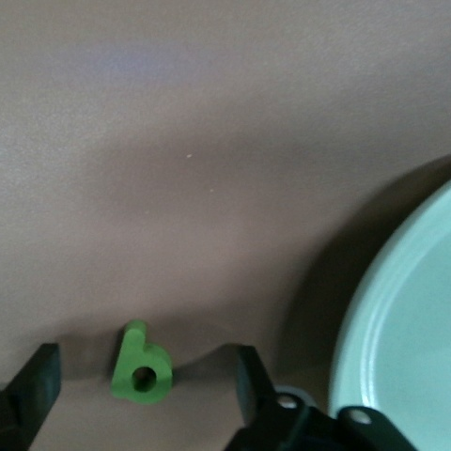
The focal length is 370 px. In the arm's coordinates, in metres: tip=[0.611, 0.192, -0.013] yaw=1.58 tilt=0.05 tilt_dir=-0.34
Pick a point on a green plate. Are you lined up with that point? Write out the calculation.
Green plate: pixel (417, 338)
Going straight down, the gripper lands at: (151, 359)
Offset right in the picture ≈ 0.110 m
Offset up in the picture ≈ 0.015 m
Picture right, in the arm's axes = (cos(yaw), sin(yaw)) = (cos(1.58), sin(1.58)) = (-0.009, 1.000)
Picture up, in the arm's axes = (-sin(yaw), cos(yaw)) = (-1.000, -0.009)
Move = offset right × picture right + offset up × picture up = 0.110 × (-0.009, 1.000) + 0.015 × (-1.000, -0.009) = (-0.016, 0.110) m
Goal = tip + move = (0.611, 0.192) + (-0.016, 0.110) = (0.595, 0.302) m
Distance to move = √((-0.016)² + 0.110²) = 0.111 m
Lined up (within 0.02 m)? 0.111 ≥ 0.02, so no
